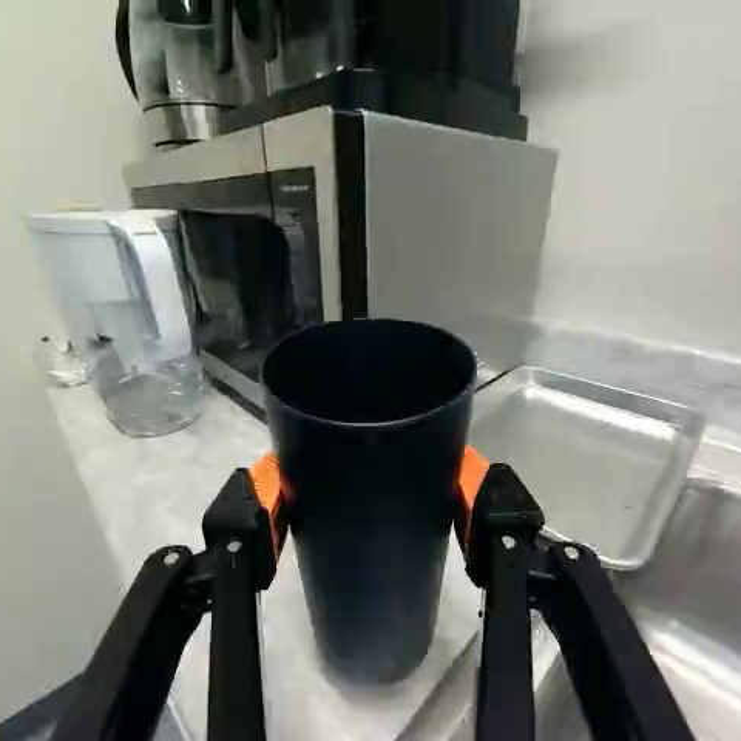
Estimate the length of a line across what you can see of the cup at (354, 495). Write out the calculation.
Real size ~ 17.7 cm
Endpoints: (334, 672), (375, 319)
Size in the image = sqrt((375 - 334)**2 + (672 - 319)**2) = 355 px
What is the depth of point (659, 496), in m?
0.338
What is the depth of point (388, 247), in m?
0.307
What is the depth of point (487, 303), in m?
0.459
